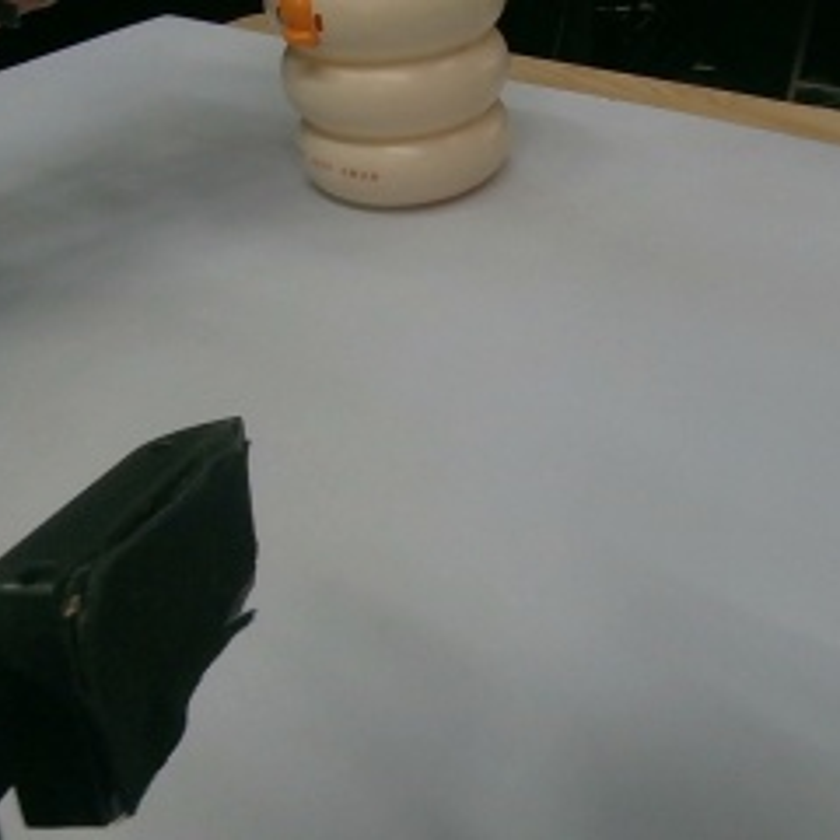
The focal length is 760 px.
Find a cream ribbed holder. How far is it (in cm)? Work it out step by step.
Pixel: (397, 61)
Edges: (292, 103), (498, 103)
Size in the image = 498 - 292 = 206 px
Actual size ≈ 8.9 cm
Depth = focal length * actual size / size in the image = 760 * 8.9 / 206 = 32.8 cm
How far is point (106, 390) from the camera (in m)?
0.262
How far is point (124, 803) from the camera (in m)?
0.065
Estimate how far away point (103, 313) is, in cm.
29.7
